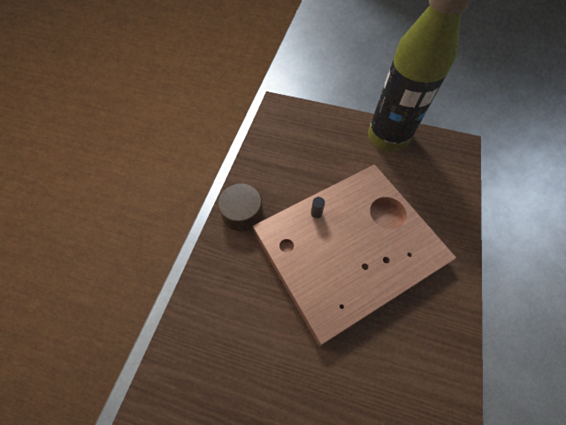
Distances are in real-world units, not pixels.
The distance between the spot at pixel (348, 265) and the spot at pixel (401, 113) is 0.169 m.
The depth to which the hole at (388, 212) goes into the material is 0.015 m.
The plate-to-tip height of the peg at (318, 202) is 0.023 m.
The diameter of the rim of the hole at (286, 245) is 0.014 m.
